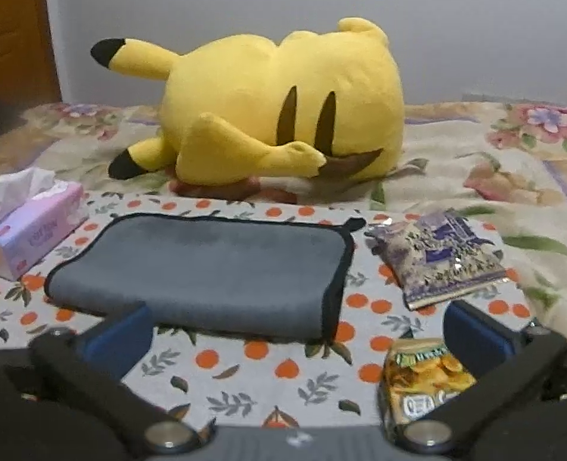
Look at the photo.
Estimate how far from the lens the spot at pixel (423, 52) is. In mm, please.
1509 mm

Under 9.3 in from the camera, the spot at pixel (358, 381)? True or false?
False

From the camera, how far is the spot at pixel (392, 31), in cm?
149.6 cm

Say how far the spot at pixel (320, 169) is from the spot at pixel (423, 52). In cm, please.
116.9 cm

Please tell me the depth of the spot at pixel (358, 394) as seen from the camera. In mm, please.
324 mm

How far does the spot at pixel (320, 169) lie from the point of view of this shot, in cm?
61.4 cm

